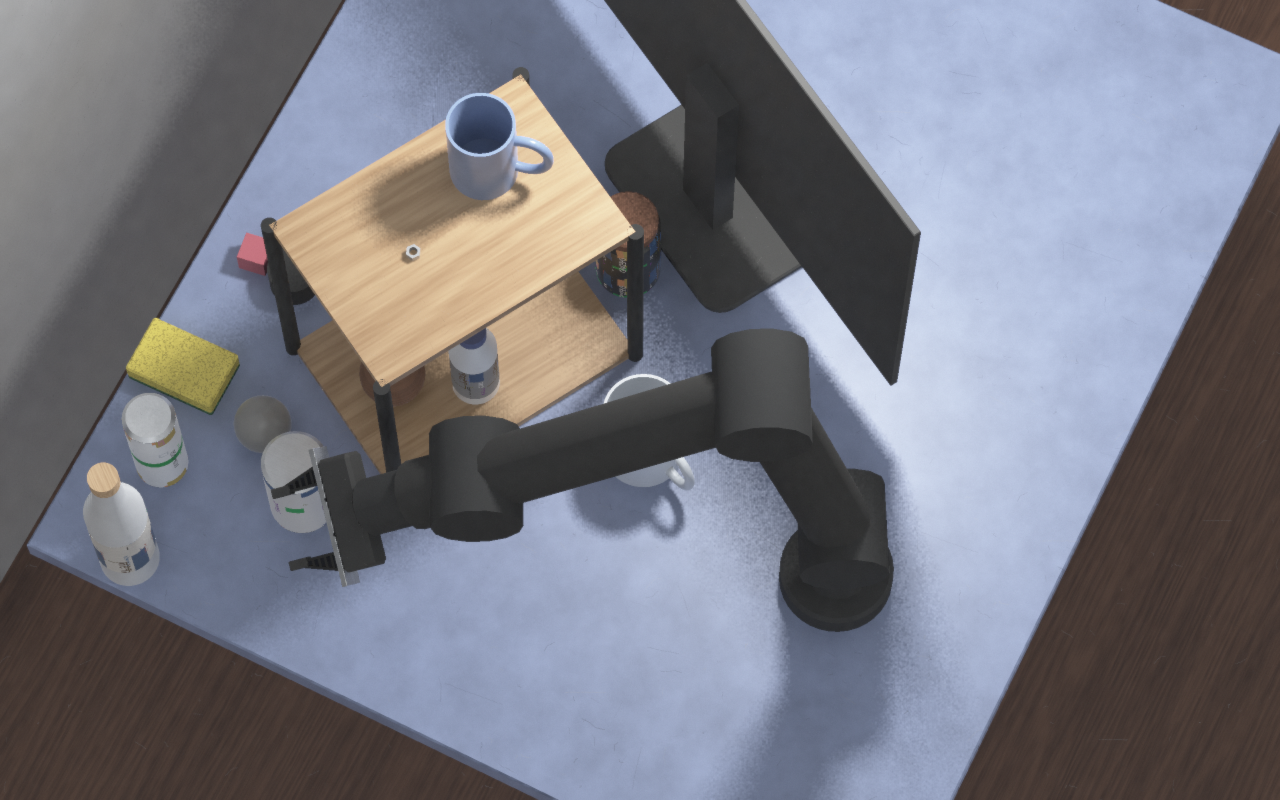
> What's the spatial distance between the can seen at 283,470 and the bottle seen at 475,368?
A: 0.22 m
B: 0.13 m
A
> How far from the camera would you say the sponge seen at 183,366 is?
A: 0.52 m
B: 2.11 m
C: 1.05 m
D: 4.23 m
D
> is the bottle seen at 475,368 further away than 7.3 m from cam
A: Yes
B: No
B
